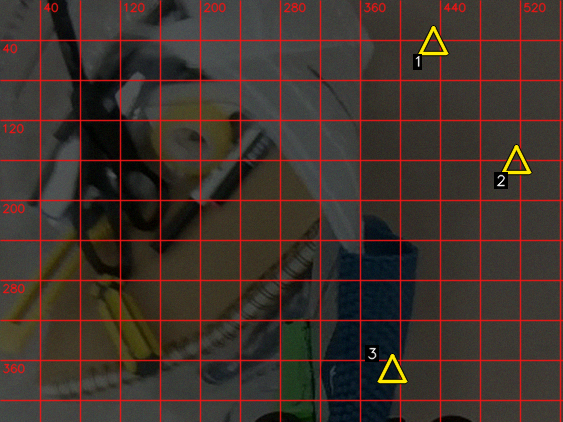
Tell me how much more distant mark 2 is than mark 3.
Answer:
~262 mm
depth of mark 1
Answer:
~345 mm
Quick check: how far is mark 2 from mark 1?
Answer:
~98 mm
